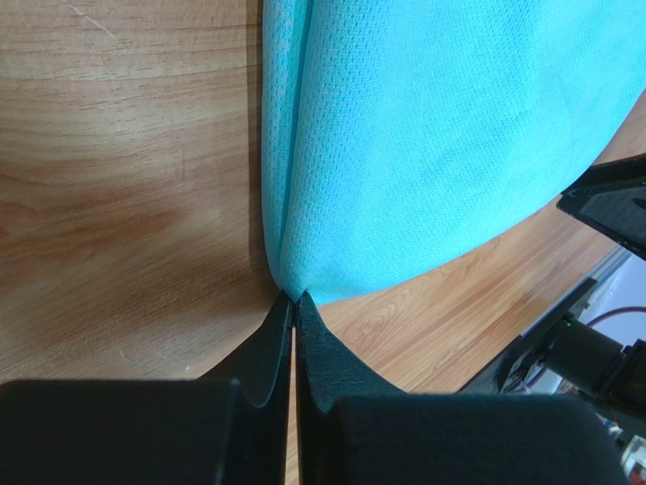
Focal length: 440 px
Query: Work out how far point (x=131, y=41) is from the camera's viewpoint.
Result: Approx. 3.2 inches.
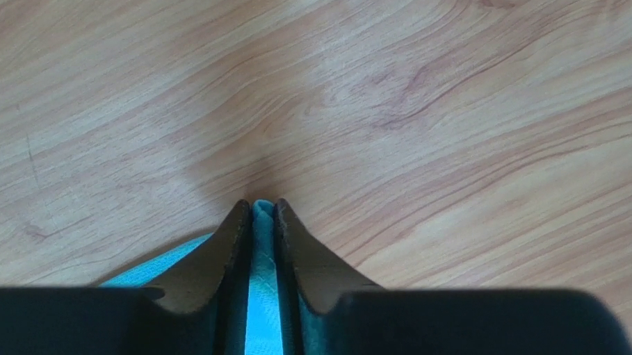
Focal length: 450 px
Query: Work out how far point (x=396, y=57) is from the camera's viewpoint.
Result: Approx. 5.3 inches.
